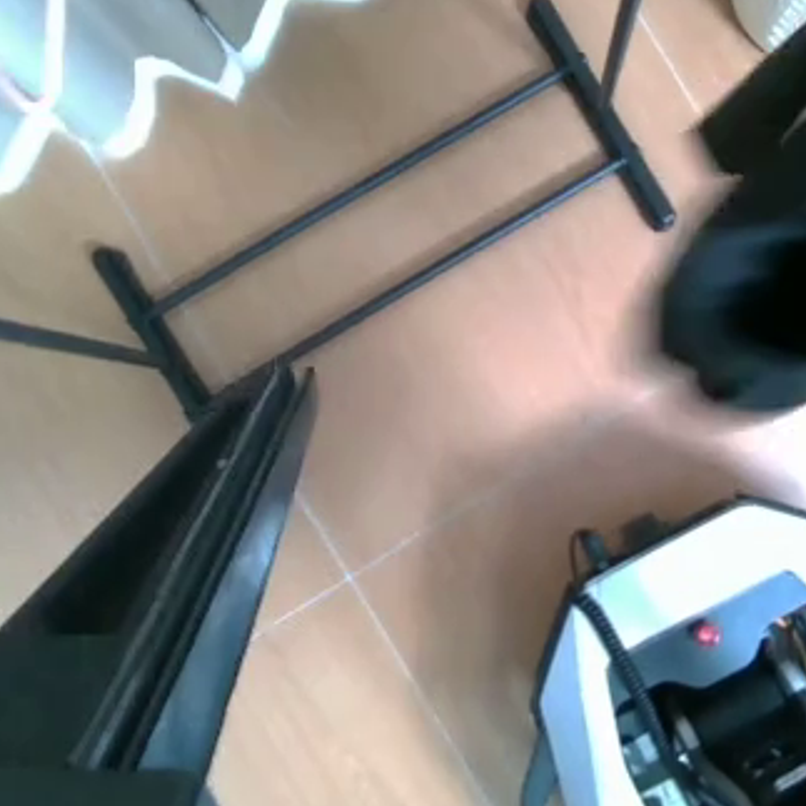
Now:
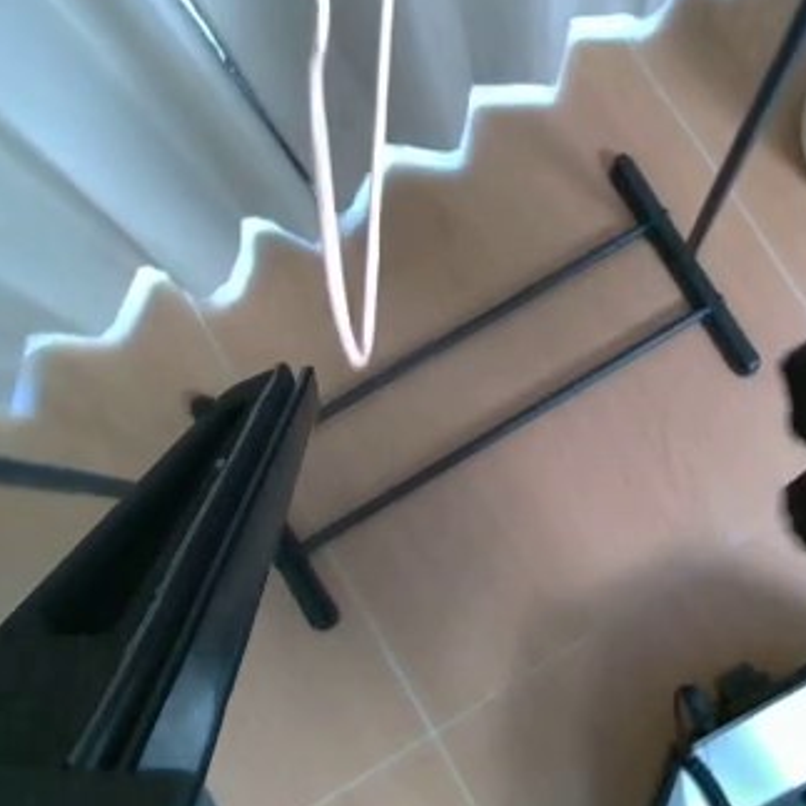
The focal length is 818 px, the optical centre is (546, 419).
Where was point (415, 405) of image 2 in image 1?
[325, 257]
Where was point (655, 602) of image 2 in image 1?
[565, 454]
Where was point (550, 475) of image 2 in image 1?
[462, 329]
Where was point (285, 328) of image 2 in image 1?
[189, 176]
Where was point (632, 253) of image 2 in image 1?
[548, 99]
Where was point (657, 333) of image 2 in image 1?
[572, 184]
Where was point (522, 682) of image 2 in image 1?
[435, 530]
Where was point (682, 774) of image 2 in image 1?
[573, 611]
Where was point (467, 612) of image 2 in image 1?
[381, 464]
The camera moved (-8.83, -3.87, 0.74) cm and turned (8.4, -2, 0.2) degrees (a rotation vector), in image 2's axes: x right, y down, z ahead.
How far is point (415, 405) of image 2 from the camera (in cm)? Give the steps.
Same point in image 1: (325, 257)
Lens distortion: small
Without the rotation = (325, 257) rotated by (-8.4, 2, -0.2) degrees = (359, 381)
Shift in x = 359 − 415 = -56 px
Pixels from centre = 359 − 546 = -187 px
Depth = (focal length × move right − pixels from centre × move ahead) ÷ shift = (818 × (-8.83) − (-187) × 0.74) ÷ (-56) = (-7222.94 − (-138.38)) ÷ (-56) = -7084.56 ÷ (-56) = 126.5 cm
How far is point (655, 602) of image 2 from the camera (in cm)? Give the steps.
Same point in image 1: (565, 454)
Lens distortion: small
Without the rotation = (565, 454) rotated by (-8.4, 2, -0.2) degrees = (595, 576)
Shift in x = 595 − 655 = -60 px
Pixels from centre = 595 − 546 = 49 px
Depth = (focal length × move right − pixels from centre × move ahead) ÷ shift = (818 × (-8.83) − 49 × 0.74) ÷ (-60) = (-7222.94 − 36.26) ÷ (-60) = -7259.2 ÷ (-60) = 121.0 cm
